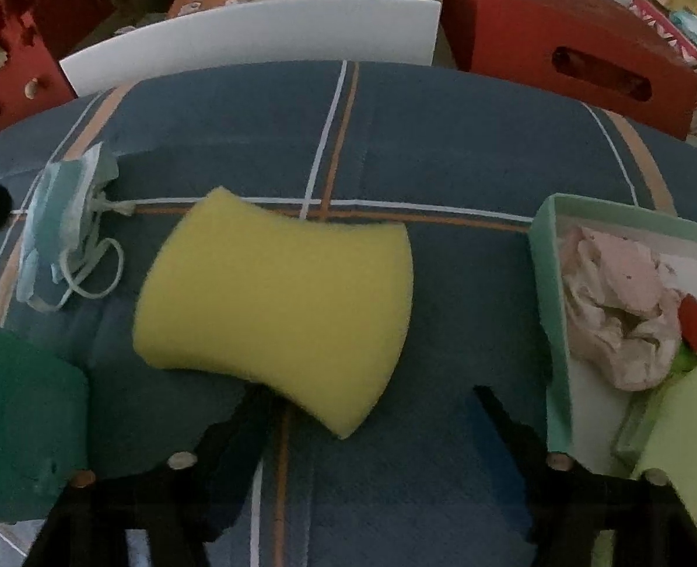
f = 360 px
From the camera, how far is the yellow sponge seen at column 273, row 303? (in cm) Roughly is fine. Number only. 11
In this picture, how far from the camera is pixel column 79, row 332? (in cm) Roughly is fine. Number only. 14
What's the distance from my viewpoint to pixel column 530, row 470? (in cm) Roughly is fine. Number only. 7
distance camera pixel column 286, row 85
(in cm) Roughly is fine. Number only. 22
